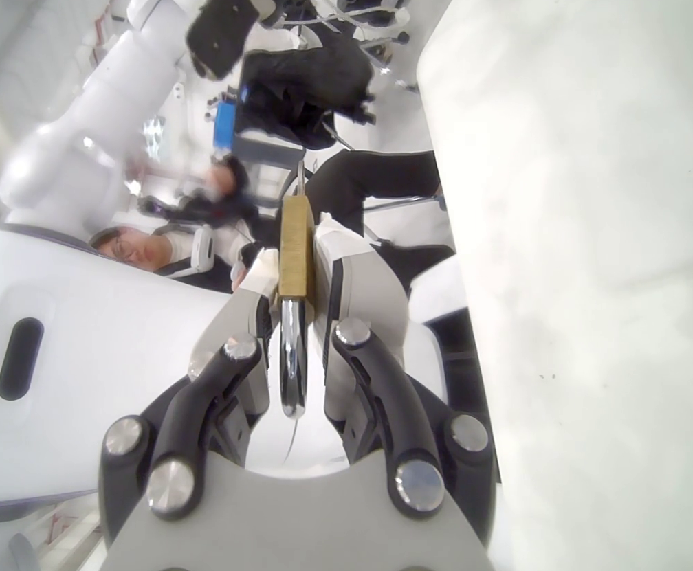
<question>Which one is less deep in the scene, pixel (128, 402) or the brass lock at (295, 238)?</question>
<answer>The brass lock at (295, 238).</answer>
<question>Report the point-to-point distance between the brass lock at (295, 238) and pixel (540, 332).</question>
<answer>9 inches.</answer>
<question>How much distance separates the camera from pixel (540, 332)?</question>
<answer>11 inches.</answer>
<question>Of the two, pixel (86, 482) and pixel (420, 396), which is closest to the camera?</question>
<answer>Pixel (420, 396).</answer>
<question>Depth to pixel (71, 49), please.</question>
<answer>127 inches.</answer>
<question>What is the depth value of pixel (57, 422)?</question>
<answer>10 inches.</answer>
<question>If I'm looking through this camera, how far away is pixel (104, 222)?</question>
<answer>17 inches.</answer>
